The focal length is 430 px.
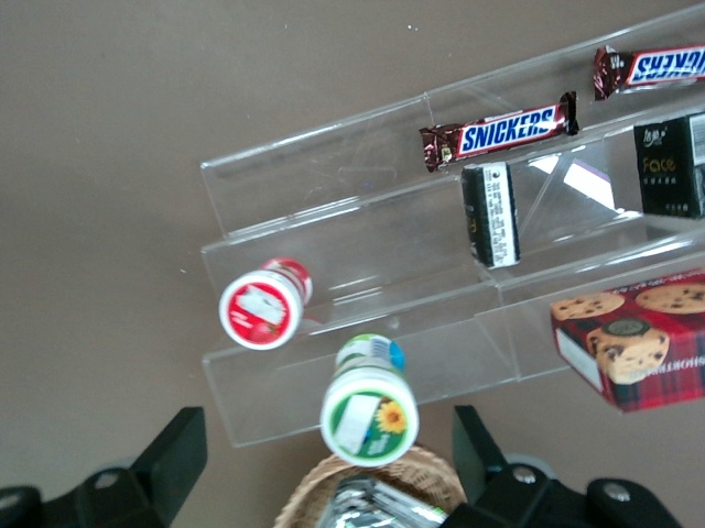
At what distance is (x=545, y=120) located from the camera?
37.8cm

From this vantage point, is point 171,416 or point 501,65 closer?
point 501,65

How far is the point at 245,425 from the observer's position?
33.0cm

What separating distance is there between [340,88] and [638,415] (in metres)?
0.486

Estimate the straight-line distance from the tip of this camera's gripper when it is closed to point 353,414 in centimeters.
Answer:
8.7

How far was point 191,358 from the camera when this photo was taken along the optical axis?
19.13 inches

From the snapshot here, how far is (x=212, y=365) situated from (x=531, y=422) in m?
0.363

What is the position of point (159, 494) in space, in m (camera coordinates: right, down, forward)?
(-0.051, 0.059, 0.107)

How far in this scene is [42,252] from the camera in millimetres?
471

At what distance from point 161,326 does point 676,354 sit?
0.470 metres

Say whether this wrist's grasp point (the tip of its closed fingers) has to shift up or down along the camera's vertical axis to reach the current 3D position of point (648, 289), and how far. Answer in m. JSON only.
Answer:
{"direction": "up", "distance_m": 0.037}

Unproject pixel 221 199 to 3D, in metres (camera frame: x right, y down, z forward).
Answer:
(-0.145, -0.069, 0.452)

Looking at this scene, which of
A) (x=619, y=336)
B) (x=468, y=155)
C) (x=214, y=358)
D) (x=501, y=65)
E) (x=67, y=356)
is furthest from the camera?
(x=67, y=356)

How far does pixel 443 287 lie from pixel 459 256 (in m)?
0.043

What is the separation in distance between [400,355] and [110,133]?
0.382m

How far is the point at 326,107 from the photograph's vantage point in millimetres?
431

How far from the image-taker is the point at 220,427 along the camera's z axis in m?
0.500

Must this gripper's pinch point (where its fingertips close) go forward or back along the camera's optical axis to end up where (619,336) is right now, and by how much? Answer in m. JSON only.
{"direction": "forward", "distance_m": 0.079}

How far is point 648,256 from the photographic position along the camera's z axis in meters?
0.316

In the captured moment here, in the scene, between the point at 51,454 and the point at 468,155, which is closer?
the point at 468,155

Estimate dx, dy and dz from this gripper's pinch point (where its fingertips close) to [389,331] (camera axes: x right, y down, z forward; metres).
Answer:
(0.033, -0.003, 0.163)

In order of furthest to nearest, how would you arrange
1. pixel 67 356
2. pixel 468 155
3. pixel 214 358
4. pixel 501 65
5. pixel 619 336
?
pixel 67 356 → pixel 501 65 → pixel 468 155 → pixel 214 358 → pixel 619 336

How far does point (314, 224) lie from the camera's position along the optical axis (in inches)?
16.16

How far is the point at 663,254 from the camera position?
32.1 cm

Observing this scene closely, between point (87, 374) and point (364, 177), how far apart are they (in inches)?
15.59

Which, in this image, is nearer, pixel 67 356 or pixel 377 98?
pixel 377 98

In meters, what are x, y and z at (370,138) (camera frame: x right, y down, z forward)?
(0.013, -0.130, 0.434)
